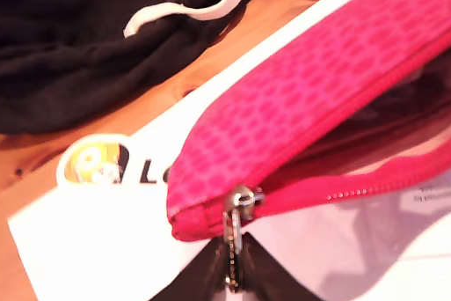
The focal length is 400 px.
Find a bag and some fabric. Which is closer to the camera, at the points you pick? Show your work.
Bag: at (314, 123), depth ≈ 11.5 cm
Fabric: at (32, 53), depth ≈ 27.5 cm
Depths: 11.5 < 27.5
Answer: bag
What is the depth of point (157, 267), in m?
0.213
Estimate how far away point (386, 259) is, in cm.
18.8
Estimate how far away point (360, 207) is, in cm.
20.3
